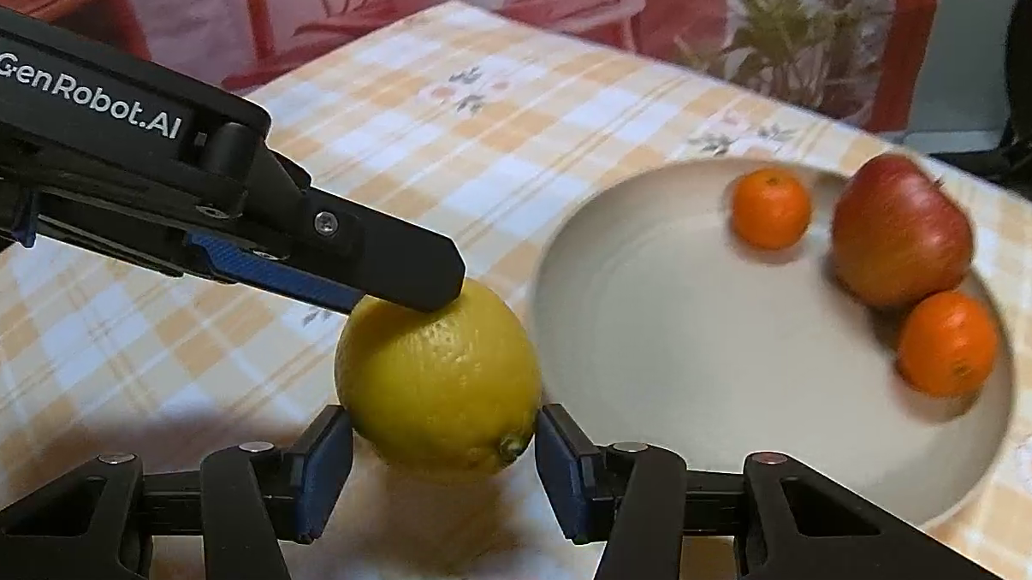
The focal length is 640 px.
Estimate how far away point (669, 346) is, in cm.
23.3
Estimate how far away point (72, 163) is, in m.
0.09
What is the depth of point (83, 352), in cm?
28.6
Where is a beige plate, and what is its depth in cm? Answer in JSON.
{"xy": [694, 343], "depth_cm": 23.2}
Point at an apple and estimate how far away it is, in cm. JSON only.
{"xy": [898, 235], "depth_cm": 19.4}
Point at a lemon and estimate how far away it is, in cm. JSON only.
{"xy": [441, 389], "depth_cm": 13.3}
